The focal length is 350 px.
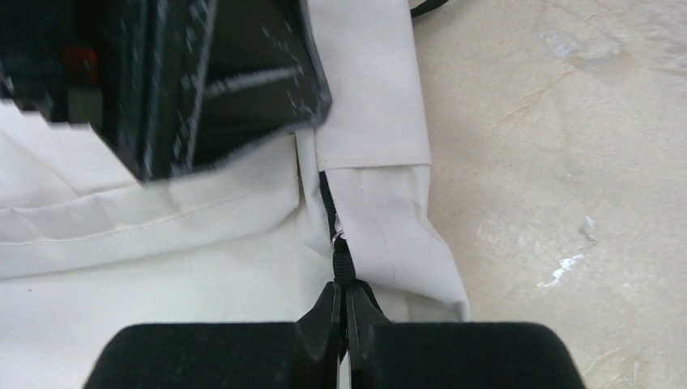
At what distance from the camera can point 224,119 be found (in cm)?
10.4

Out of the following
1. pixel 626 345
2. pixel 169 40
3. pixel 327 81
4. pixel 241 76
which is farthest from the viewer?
pixel 626 345

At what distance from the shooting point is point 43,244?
0.231m

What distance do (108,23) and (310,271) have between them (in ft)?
0.489

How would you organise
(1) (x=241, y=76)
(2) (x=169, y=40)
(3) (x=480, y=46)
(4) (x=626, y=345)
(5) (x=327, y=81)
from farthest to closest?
(3) (x=480, y=46), (4) (x=626, y=345), (5) (x=327, y=81), (1) (x=241, y=76), (2) (x=169, y=40)

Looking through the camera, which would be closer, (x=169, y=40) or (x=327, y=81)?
(x=169, y=40)

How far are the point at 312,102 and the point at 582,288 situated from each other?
18.3cm

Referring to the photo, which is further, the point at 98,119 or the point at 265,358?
the point at 98,119

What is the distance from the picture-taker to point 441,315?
0.595 ft

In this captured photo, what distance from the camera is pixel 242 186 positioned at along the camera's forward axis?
20.1 centimetres

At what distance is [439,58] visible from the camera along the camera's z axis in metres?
0.232

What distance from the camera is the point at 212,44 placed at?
9.0 centimetres

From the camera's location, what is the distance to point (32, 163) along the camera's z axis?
9.55 inches

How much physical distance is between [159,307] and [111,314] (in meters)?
0.039

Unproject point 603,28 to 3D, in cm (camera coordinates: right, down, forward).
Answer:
(15.0, -10.1, 20.6)

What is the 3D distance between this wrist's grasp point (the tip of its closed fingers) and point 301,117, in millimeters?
71

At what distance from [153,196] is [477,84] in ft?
0.703

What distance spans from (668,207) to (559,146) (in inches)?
2.52

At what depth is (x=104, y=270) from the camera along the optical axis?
0.766 feet

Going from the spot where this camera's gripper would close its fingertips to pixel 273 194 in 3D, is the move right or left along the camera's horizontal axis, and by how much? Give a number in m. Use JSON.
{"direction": "left", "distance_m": 0.041}

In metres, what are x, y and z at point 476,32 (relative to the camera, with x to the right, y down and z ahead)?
(0.082, -0.108, 0.226)

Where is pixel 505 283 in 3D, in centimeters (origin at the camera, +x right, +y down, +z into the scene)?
(9.4, 5.1, 21.1)

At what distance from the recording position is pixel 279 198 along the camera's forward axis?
0.198 metres

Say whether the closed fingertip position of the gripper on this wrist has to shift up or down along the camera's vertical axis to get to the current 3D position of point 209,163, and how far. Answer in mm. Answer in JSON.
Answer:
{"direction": "up", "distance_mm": 46}

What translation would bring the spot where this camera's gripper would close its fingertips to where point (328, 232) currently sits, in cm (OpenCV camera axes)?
(-0.8, -1.9, 2.7)

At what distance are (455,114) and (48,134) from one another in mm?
274

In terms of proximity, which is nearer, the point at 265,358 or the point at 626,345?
the point at 265,358
